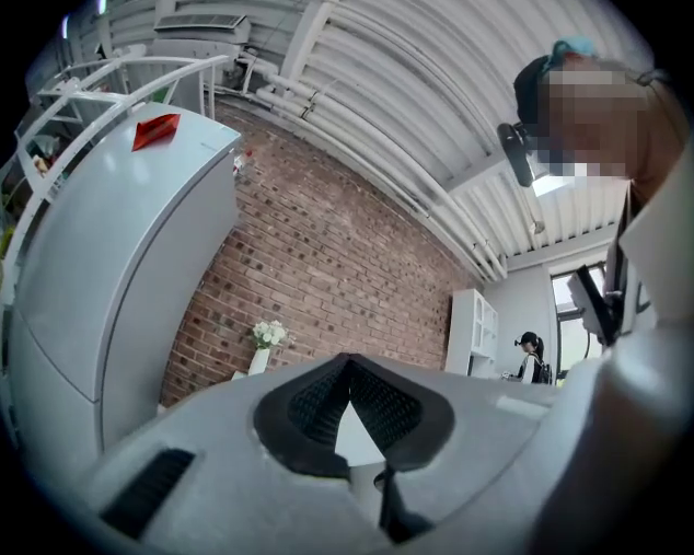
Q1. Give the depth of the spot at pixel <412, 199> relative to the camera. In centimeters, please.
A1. Somewhere near 151.1 centimeters.

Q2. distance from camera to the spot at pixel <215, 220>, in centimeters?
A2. Close to 56.5 centimeters.

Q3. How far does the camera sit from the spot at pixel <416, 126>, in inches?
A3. The camera is 45.7 inches from the spot at pixel <416, 126>.

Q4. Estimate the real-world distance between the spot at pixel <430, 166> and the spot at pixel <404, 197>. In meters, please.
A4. Estimated: 0.533 meters.

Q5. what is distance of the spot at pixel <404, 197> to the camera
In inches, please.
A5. Roughly 59.4 inches from the viewpoint.

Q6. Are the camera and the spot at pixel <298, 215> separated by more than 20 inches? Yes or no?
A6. Yes.

